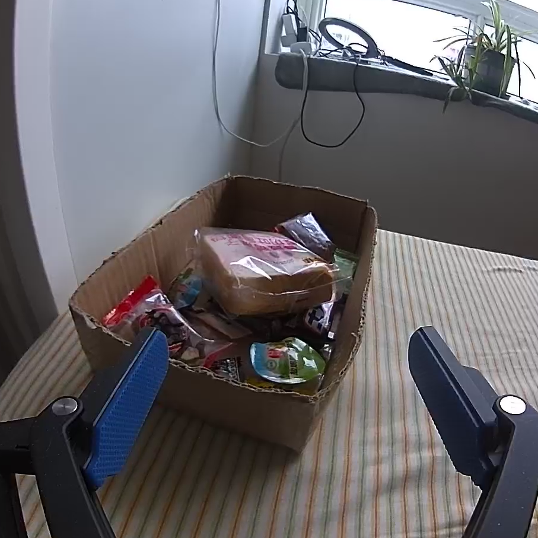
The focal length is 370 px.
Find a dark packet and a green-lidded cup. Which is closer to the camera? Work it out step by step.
Dark packet: pixel (308, 234), depth ≈ 35.0 cm
Green-lidded cup: pixel (287, 361), depth ≈ 22.5 cm
Depths: 22.5 < 35.0
Closer: green-lidded cup
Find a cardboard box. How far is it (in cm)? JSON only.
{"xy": [272, 408], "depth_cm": 16.7}
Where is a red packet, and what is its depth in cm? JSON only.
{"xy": [133, 308], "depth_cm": 23.0}
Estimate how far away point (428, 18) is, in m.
1.255
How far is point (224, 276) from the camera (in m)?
0.249
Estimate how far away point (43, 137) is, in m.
0.213
